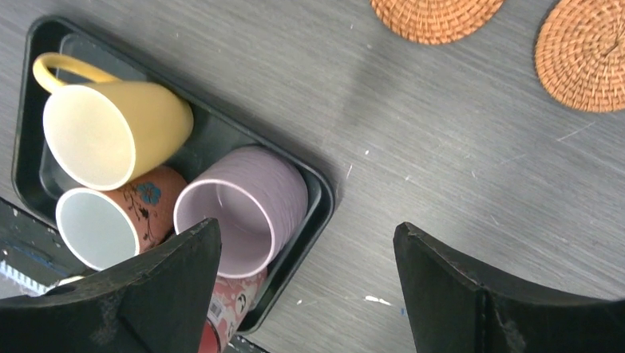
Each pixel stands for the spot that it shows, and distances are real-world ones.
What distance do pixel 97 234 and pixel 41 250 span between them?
0.26 metres

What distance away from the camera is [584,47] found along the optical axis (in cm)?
24.9

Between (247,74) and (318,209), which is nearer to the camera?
(247,74)

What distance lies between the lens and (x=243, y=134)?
341 millimetres

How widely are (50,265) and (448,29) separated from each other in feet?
1.86

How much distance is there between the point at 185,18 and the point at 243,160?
144 millimetres

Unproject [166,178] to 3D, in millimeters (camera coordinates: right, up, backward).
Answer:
(-141, -2, -333)

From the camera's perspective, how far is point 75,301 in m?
0.06

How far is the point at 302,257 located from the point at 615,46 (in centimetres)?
30.9

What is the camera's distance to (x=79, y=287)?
75 mm

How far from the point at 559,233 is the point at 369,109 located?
0.663 ft

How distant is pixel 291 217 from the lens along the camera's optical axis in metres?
0.30

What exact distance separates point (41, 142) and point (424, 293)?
1.528 feet

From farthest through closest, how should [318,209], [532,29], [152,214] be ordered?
[318,209] → [152,214] → [532,29]

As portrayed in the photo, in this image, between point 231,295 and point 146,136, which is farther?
point 231,295

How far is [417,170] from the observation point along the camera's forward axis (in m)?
0.31

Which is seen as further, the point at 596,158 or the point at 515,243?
the point at 515,243

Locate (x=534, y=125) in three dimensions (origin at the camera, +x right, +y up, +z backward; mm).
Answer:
(181, 42, -279)

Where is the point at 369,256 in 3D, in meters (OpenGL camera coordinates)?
(0.059, -0.083, -0.355)

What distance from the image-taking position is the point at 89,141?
26.7cm

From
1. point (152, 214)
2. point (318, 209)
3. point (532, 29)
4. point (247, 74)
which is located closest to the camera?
point (532, 29)

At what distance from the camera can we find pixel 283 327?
0.41m

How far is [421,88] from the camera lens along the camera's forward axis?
0.29 meters
